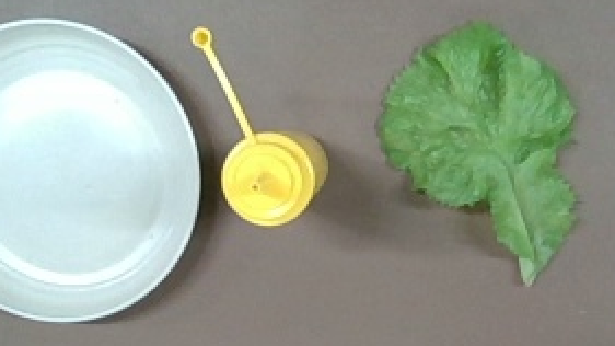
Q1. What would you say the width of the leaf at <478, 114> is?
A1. Close to 14.2 centimeters.

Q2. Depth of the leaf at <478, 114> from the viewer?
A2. Maybe 54.7 centimeters.

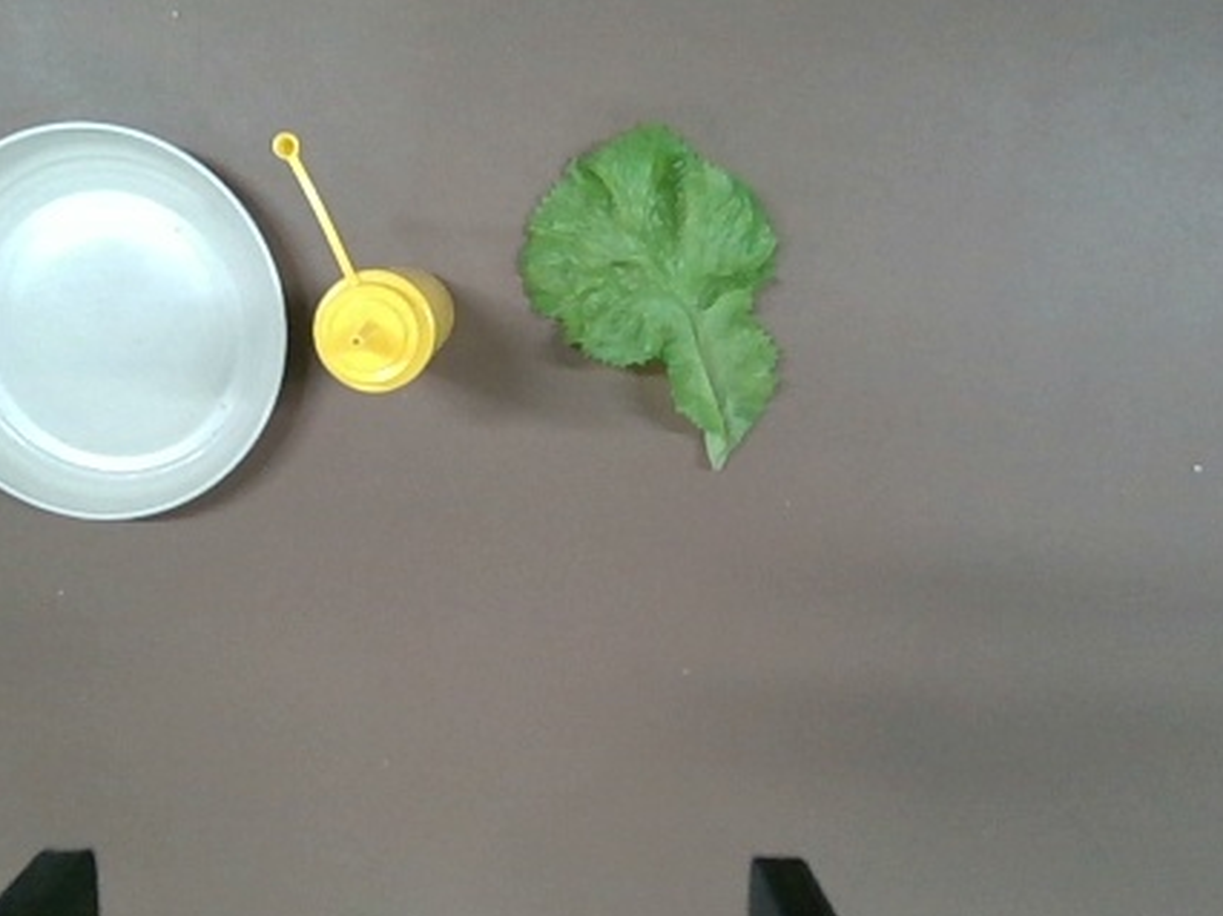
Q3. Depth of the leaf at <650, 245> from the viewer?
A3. Maybe 54.7 centimeters.

